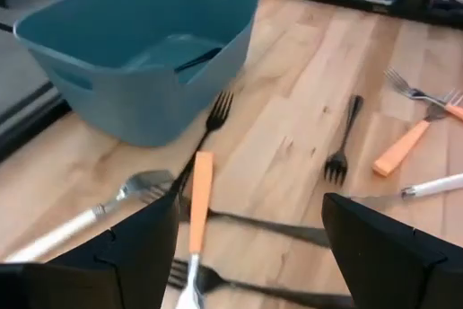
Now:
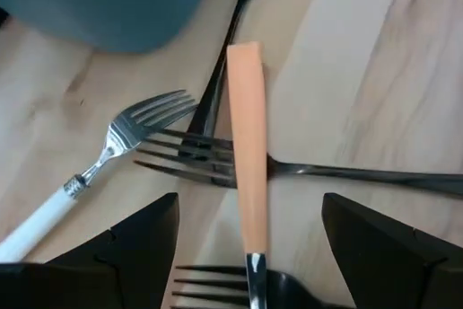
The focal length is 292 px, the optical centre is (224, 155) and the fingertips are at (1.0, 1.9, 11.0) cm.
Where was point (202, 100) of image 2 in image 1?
[178, 177]
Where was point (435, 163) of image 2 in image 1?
[289, 220]
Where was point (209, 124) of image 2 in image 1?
[180, 189]
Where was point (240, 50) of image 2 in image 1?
[203, 154]
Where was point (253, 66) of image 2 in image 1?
[209, 163]
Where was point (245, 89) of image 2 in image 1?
[202, 174]
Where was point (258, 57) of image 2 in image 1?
[212, 159]
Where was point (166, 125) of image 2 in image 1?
[159, 184]
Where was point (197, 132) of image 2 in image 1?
[174, 191]
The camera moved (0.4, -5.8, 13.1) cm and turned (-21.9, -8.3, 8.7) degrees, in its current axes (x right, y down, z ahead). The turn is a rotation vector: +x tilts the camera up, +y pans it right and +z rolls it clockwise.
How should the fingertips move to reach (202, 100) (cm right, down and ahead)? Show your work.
In image 1: (178, 177)
Lens distortion: small
Without the rotation = (178, 177) rotated by (21.9, 8.3, -8.7) degrees = (215, 67)
Parallax in y = 67 − 100 = -33 px
Pixels from centre = 67 − 155 = -88 px
Depth = (focal length × move down − pixels from centre × move ahead) / parallax = (292 × (-5.8) − (-88) × 13.1) / (-33) = (-1693.6 − (-1152.8)) / (-33) = -540.8 / (-33) = 16.4 cm
Right of the camera = (x − centre x) × depth / focal length = (202 − 224) × 16.4 / 292 = -1.2 cm
Down from the camera = (y − centre y) × depth / focal length = (100 − 155) × 16.4 / 292 = -3.1 cm
From the fingertips = (right, down, depth) − fingertips = (-1.2, -3.1, 16.4) − (1.0, 1.9, 11.0) = (-2.2, -5.0, 5.4) cm
If I closed now, would that point be between the fingertips? no
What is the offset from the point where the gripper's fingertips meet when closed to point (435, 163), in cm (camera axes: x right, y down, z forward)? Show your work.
In image 1: (289, 220)
Lens distortion: small
Without the rotation = (289, 220) rotated by (21.9, 8.3, -8.7) degrees = (336, 93)
Parallax in x = 336 − 435 = -99 px
Pixels from centre = 336 − 224 = 112 px
Depth = (focal length × move right − pixels from centre × move ahead) / parallax = (292 × 0.4 − 112 × 13.1) / (-99) = (116.8 − 1467.2) / (-99) = -1350.4 / (-99) = 13.6 cm
Right of the camera ≈ 10.0 cm
Down from the camera ≈ 0.4 cm
From the fingertips = (right, down, depth) − fingertips = (10.0, 0.4, 13.6) − (1.0, 1.9, 11.0) = (9.0, -1.5, 2.6) cm
If I closed now, would that point be between the fingertips? no
